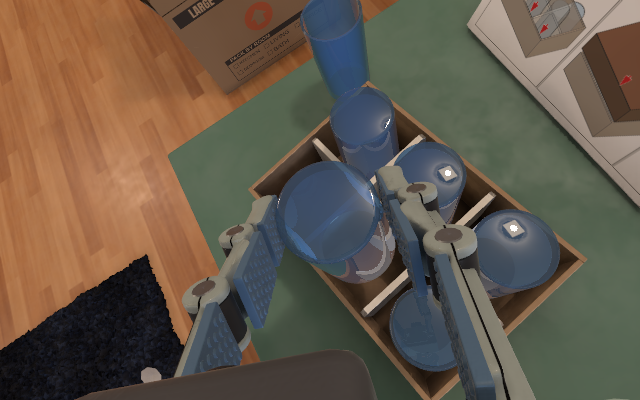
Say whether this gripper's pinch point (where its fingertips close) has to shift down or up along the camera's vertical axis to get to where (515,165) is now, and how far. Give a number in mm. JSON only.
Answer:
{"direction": "up", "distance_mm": 44}

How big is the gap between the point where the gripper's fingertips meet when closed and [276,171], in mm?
163

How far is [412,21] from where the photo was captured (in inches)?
16.74

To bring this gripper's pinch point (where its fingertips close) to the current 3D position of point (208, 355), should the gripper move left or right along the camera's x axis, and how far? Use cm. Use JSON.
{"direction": "left", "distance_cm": 3.6}

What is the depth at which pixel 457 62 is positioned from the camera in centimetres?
39.6

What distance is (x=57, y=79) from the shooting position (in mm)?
1723

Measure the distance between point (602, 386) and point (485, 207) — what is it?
0.17 meters

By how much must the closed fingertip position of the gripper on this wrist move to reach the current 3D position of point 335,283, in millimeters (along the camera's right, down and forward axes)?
(8, 60, 122)

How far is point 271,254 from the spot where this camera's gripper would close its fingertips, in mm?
33

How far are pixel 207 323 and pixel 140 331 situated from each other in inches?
52.62

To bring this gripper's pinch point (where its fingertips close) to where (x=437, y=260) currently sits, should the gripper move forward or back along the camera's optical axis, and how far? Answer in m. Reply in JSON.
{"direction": "back", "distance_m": 0.070}

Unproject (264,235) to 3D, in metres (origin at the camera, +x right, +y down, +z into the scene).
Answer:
(-0.025, 0.016, 0.162)

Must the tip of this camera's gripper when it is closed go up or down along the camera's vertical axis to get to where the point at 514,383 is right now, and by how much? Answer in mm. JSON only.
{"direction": "down", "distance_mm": 27}

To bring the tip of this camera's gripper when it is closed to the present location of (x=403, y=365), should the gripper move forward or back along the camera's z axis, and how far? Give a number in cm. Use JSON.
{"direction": "forward", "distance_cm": 8.5}

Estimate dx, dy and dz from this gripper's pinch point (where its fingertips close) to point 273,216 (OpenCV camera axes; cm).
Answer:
(-2.8, -0.2, 0.3)

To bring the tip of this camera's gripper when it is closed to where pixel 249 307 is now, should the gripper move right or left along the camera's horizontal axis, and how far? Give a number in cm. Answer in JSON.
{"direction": "left", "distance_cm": 3.0}

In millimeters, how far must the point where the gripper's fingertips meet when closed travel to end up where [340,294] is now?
122

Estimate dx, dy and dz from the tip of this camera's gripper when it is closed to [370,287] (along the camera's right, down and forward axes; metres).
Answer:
(0.044, 0.075, 0.170)

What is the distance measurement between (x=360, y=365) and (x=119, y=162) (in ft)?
5.53

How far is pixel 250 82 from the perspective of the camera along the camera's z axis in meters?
1.44
